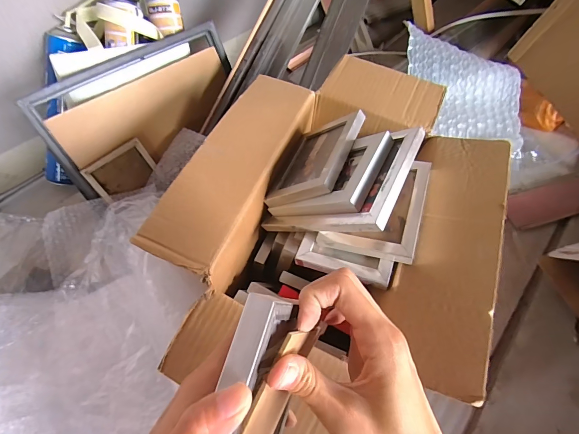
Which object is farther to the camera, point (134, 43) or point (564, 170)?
point (564, 170)

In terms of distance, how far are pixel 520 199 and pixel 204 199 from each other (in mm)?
681

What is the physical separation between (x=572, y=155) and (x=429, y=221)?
24.01 inches

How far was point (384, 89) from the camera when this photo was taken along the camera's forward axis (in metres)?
0.523

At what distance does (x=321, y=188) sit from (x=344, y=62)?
268mm

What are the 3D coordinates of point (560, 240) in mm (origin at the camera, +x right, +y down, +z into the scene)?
(535, 46, 652)

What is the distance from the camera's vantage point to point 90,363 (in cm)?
40.3

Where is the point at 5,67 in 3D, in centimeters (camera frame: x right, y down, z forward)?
(-53.1, -28.0, 61.9)

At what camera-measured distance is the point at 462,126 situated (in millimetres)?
737

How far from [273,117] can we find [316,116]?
0.349 ft

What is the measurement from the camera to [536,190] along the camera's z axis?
72.3cm

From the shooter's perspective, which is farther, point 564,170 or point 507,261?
point 564,170

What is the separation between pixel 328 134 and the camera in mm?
487

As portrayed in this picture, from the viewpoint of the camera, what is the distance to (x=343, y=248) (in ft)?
1.323

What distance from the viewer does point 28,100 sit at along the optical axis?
1.699 ft

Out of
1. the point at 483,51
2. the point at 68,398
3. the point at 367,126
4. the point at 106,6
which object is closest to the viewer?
the point at 68,398

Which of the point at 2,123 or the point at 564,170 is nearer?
the point at 2,123

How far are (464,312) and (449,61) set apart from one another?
2.129 ft

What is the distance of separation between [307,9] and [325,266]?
0.558m

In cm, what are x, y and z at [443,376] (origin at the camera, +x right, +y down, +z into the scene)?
(14.2, 14.7, 30.4)

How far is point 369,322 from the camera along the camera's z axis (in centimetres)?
18.6

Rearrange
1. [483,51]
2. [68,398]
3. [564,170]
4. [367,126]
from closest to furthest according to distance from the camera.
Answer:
[68,398] < [367,126] < [564,170] < [483,51]

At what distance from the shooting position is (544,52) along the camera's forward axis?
77.0 cm
